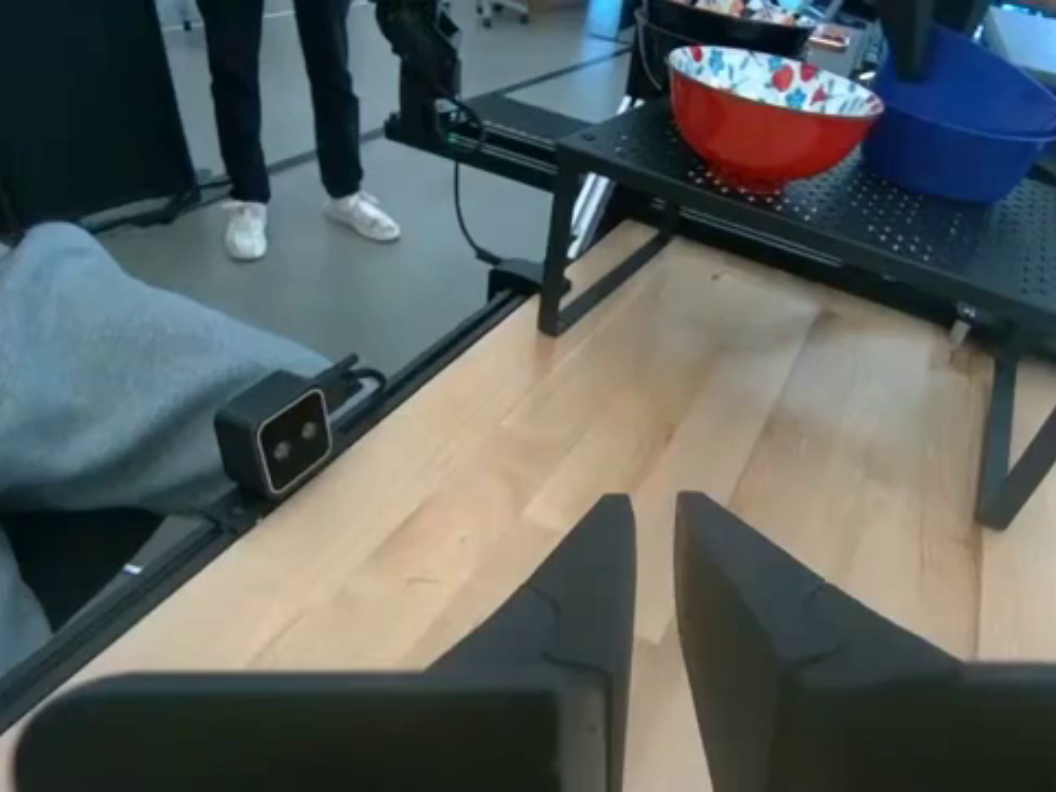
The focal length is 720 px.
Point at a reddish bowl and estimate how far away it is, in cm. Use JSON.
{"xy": [775, 117], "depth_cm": 35.1}
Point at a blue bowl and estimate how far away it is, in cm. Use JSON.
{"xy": [964, 130], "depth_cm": 40.1}
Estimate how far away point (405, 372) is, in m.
0.46
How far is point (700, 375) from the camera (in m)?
0.50
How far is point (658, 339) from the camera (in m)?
0.53
